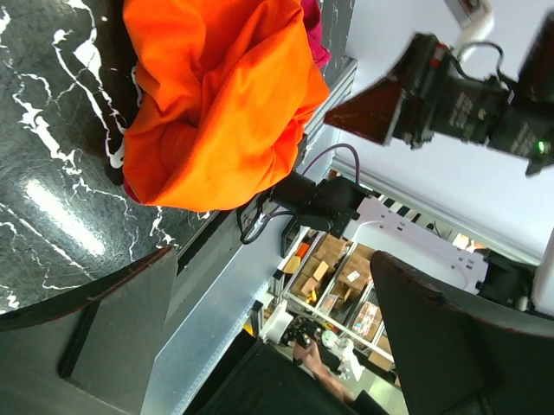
> Pixel (189, 123) — depth? Roughly is fine. Tell me briefly.
25 cm, roughly.
> i need the depth for pixel (459, 183)
Roughly is fine. Tell me briefly.
Looks like 75 cm.
> What depth does the camera see pixel (162, 345) at? Roughly is fine. Tell me briefly.
Looks like 50 cm.
> Who's closer to the camera, pixel (22, 143) or pixel (387, 175)? Tell me briefly.
Going with pixel (22, 143).
> What distance separates pixel (240, 283) from the camera? Roughly is fine. Tell me briefly.
Approximately 70 cm.
> Distance of pixel (150, 364) from the lens? Roughly is fine. Tell me briefly.
About 12 cm from the camera.
